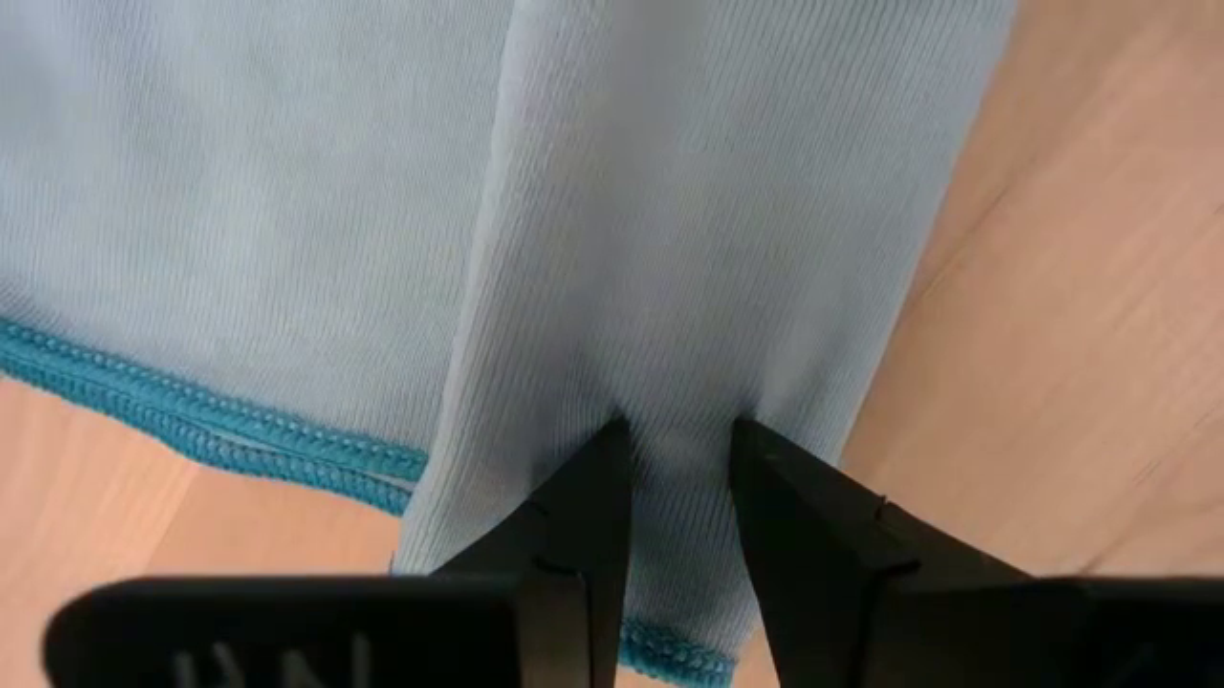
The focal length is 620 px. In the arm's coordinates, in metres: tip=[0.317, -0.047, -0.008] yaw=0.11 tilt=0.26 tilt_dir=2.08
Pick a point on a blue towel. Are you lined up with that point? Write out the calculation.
Blue towel: pixel (668, 413)
Going straight down, the gripper lands at: (674, 458)
Gap right in the image ~ -0.001 m
Gap up in the image ~ 0.009 m
Image right, in the arm's axes = (cos(yaw), sin(yaw)) = (cos(0.11), sin(0.11)) = (0.994, 0.110)
Image up, in the arm's axes = (-sin(yaw), cos(yaw)) = (-0.110, 0.994)
Move = gap right * image right + gap up * image up = -0.001 * (0.994, 0.110) + 0.009 * (-0.110, 0.994) = (-0.002, 0.009) m
New position = tip + move = (0.317, -0.047) + (-0.002, 0.009) = (0.315, -0.038) m
Length of the move = sqrt((-0.002)**2 + 0.009**2) = 0.009 m
Lined up (within 0.02 m)? 0.009 < 0.02, so yes
